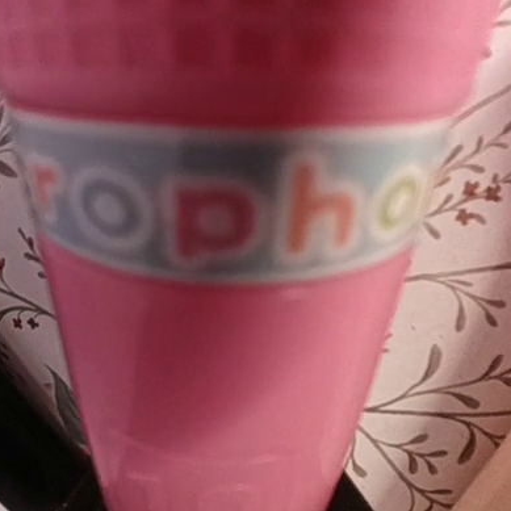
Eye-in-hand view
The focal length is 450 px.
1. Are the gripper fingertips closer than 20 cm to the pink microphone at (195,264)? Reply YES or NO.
YES.
